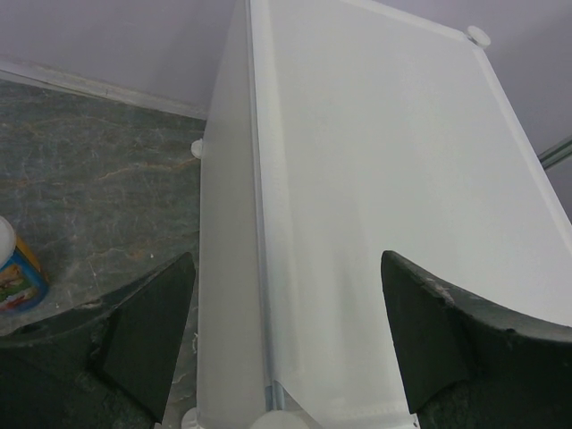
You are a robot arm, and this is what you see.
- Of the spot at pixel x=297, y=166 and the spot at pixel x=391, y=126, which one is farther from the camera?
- The spot at pixel x=391, y=126.
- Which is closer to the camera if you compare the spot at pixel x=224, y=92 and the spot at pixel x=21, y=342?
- The spot at pixel x=21, y=342.
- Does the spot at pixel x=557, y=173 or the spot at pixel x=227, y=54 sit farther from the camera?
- The spot at pixel x=557, y=173.
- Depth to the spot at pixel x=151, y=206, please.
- 515 mm.
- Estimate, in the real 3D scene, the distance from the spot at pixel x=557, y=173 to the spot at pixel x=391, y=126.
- 750 mm.
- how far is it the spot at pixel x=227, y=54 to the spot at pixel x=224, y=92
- 45 mm.
